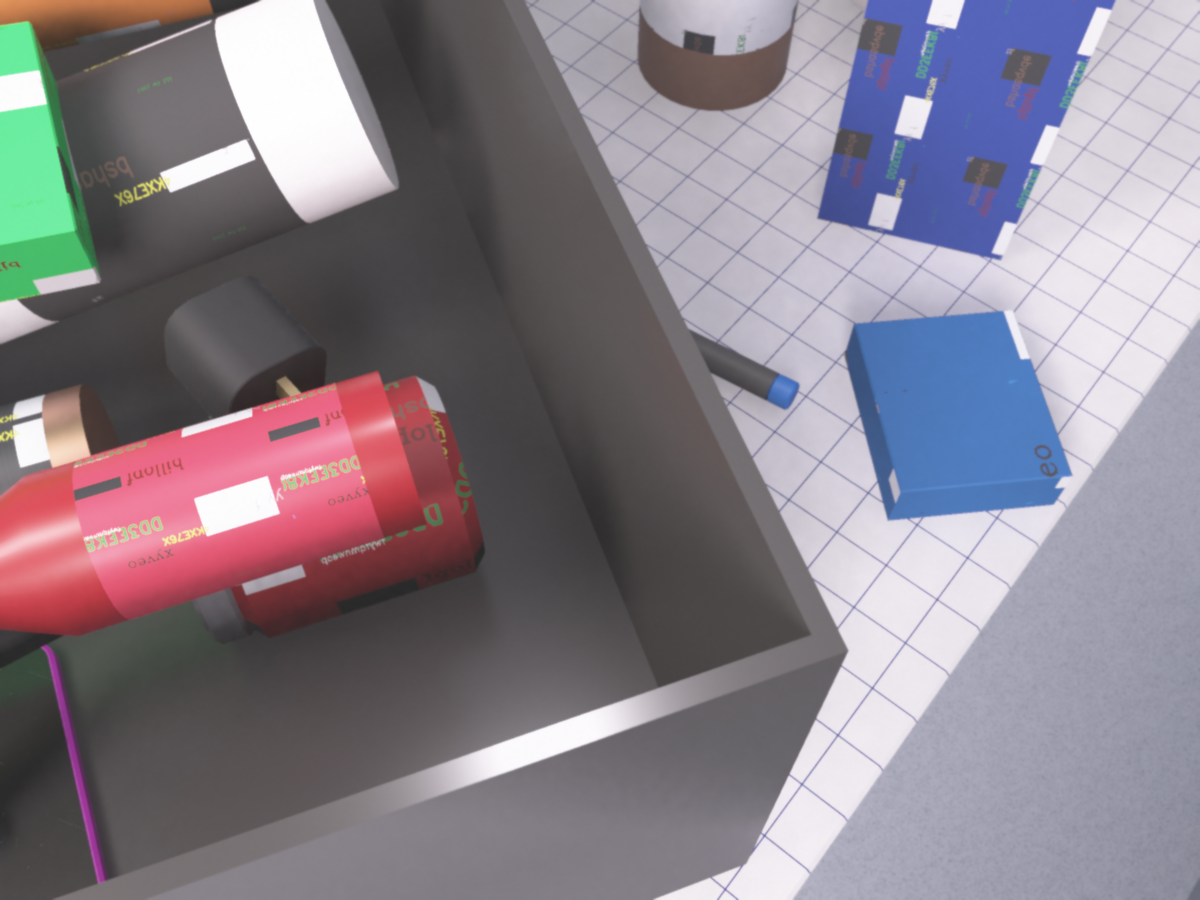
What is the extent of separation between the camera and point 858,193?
2.044 feet

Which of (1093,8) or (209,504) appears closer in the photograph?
(209,504)

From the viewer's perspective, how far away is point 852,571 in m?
0.540

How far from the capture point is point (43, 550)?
1.239ft

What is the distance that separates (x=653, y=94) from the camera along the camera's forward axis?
696mm

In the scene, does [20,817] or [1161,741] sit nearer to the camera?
[20,817]

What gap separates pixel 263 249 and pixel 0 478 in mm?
198

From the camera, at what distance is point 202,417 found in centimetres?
57.6

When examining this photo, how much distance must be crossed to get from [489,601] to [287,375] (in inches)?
5.42

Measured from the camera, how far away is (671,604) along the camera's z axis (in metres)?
0.433

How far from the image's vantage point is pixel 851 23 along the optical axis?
2.391 ft

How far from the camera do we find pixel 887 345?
0.570m

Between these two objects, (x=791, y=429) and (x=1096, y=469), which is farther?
(x=1096, y=469)

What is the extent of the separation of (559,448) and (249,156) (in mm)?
190

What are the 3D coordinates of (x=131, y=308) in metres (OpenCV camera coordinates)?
(-0.235, -0.071, 0.610)

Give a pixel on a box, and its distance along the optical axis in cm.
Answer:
(954, 415), 55.0 cm

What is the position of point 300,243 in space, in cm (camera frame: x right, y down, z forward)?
(-15.6, -10.8, 63.3)

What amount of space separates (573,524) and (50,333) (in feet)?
0.921
